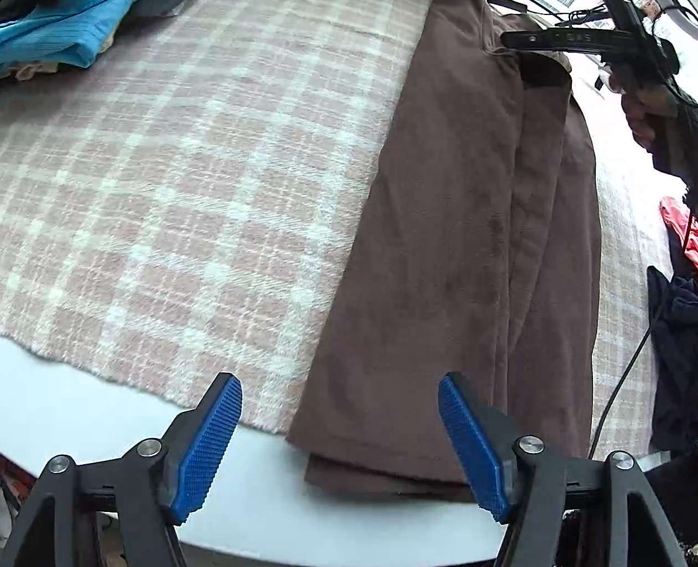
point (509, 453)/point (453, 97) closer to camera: point (509, 453)
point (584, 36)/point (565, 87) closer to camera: point (584, 36)
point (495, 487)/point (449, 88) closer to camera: point (495, 487)
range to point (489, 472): 3 inches
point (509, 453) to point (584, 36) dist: 15 inches
